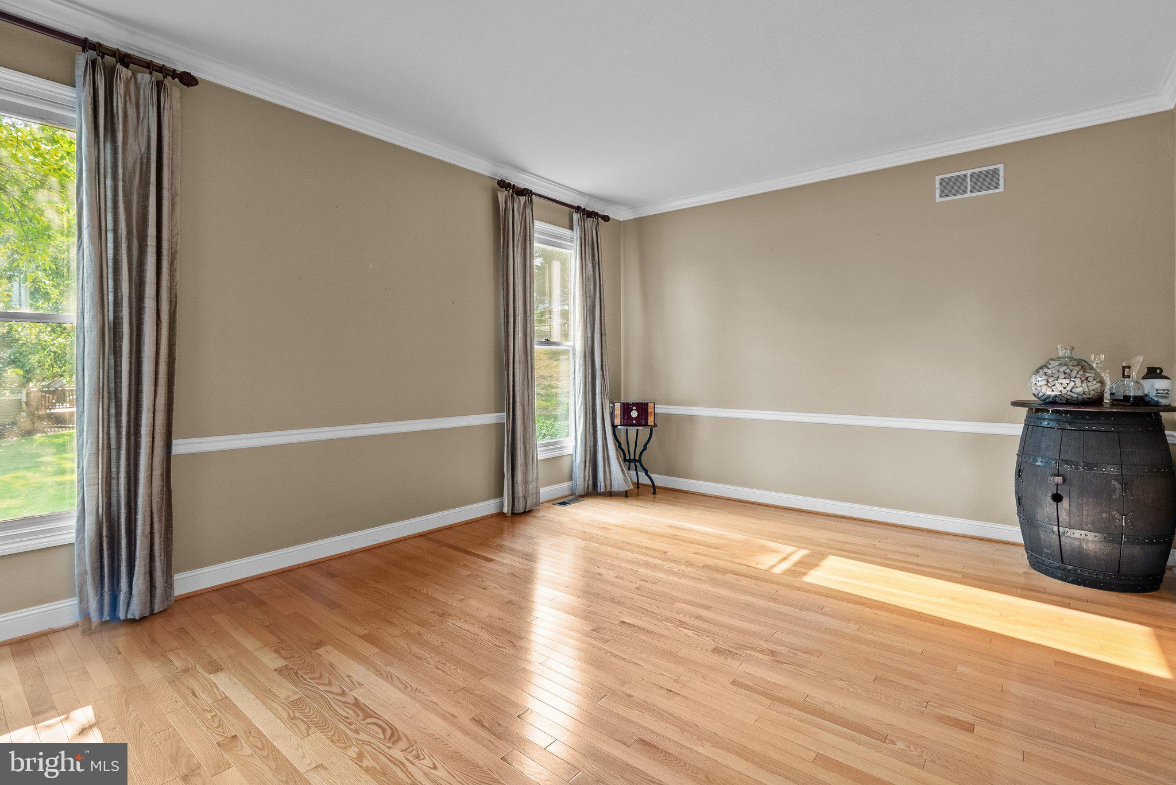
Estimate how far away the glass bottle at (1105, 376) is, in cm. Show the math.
Endpoints: (1096, 353), (1109, 403)
Physical size ≈ 30.2 cm
Apparent size = √((1109 − 1096)² + (403 − 353)²) = 52 px
Focal length ≈ 560 px
Depth = focal length × physical size ÷ apparent size = 560 × 30.2 ÷ 52 = 325.2 cm
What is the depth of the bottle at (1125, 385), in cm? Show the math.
Endpoints: (1125, 364), (1125, 405)
Physical size ≈ 23.1 cm
Apparent size = 405 − 364 = 41 px
Depth = focal length × physical size ÷ apparent size = 560 × 23.1 ÷ 41 = 315.5 cm
